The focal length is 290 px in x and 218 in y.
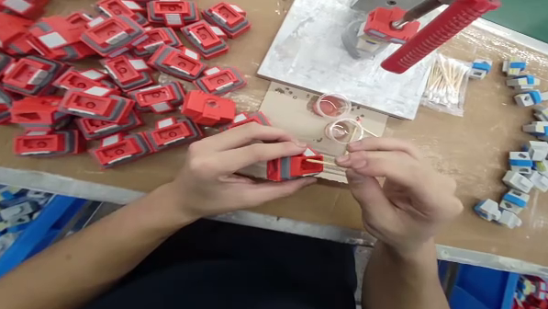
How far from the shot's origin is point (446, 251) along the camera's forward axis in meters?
0.39

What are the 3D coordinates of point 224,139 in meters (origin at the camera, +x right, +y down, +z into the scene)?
(-0.038, -0.017, 0.239)

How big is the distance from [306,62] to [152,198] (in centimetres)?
22.9

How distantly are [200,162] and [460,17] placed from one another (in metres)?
0.21

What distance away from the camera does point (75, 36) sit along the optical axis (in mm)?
244

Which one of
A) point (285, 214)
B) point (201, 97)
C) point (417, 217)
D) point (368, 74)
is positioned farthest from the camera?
point (285, 214)

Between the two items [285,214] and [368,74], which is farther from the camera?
[285,214]

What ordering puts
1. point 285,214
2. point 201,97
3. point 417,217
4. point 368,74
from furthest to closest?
point 285,214 → point 368,74 → point 201,97 → point 417,217

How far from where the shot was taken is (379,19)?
0.720ft

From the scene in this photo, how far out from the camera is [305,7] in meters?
0.29

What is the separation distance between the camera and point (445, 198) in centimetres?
18.8

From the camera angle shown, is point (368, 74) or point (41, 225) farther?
point (41, 225)

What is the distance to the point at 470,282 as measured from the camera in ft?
2.04

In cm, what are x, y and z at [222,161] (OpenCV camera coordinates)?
(-3.6, 0.4, 22.3)

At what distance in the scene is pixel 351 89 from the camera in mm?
309

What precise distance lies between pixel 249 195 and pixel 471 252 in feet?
1.09

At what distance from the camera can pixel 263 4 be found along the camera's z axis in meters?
0.29

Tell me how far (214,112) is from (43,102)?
145 millimetres

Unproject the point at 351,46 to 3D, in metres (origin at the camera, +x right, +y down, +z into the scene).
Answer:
(0.089, -0.163, 0.299)

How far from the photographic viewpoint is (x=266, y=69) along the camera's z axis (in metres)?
0.30

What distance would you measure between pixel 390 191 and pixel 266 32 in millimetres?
255

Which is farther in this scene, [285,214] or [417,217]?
[285,214]

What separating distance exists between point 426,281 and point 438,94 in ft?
0.84
